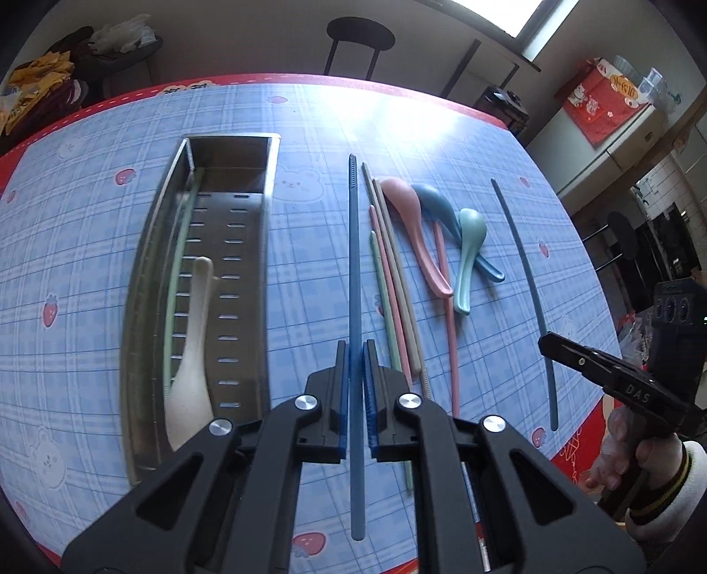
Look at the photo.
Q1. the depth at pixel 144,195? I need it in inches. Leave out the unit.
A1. 7.7

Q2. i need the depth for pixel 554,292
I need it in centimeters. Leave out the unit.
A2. 31.4

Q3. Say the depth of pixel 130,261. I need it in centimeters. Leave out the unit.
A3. 17.1

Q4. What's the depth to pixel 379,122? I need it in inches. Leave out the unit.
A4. 13.4

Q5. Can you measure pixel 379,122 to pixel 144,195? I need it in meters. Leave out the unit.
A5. 0.315

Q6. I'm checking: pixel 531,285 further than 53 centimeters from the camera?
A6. nope

